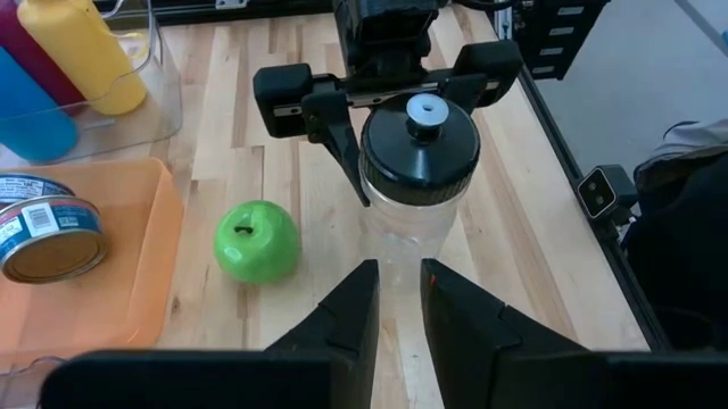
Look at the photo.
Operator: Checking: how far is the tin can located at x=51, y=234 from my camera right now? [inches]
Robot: 12.6 in from the camera.
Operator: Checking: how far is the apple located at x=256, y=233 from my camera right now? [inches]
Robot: 13.0 in from the camera.
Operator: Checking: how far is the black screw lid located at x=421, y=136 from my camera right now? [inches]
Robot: 7.7 in from the camera.
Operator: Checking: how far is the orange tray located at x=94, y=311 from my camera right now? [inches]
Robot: 14.2 in from the camera.
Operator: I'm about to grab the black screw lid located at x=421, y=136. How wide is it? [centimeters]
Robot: Roughly 6.4 cm.
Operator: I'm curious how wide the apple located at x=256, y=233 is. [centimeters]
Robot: About 7.5 cm across.
